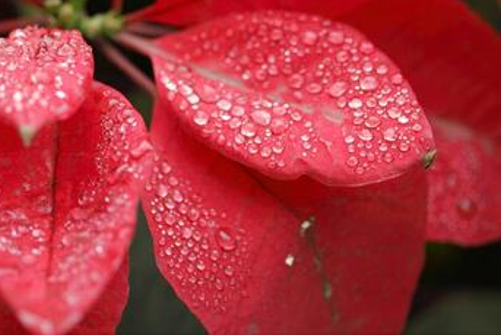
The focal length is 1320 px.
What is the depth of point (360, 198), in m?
0.33
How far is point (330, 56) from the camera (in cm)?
32.1
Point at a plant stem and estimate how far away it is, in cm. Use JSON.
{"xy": [127, 68], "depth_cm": 36.0}
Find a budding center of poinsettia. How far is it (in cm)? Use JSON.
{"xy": [79, 10], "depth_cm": 37.3}
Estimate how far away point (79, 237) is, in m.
0.28
